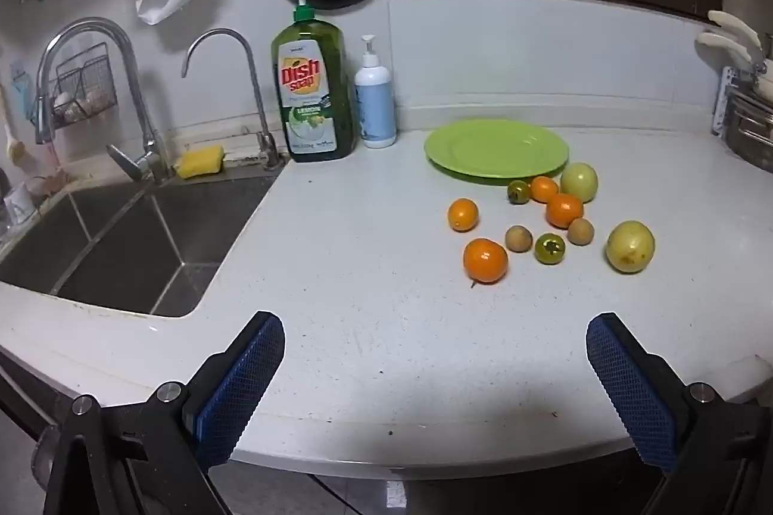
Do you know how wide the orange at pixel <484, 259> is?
0.039 metres
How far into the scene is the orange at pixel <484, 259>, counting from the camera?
0.312 metres
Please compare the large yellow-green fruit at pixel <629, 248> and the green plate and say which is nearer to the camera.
The large yellow-green fruit
